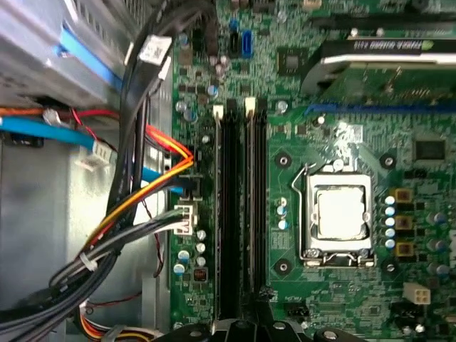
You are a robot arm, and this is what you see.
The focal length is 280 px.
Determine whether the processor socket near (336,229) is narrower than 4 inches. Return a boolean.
True
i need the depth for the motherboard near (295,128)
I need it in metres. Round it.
0.20 metres.
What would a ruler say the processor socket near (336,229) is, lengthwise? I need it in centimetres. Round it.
7 centimetres.
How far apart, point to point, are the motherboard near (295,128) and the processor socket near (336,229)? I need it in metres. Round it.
0.08 metres.
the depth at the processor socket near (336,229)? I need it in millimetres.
193 millimetres.
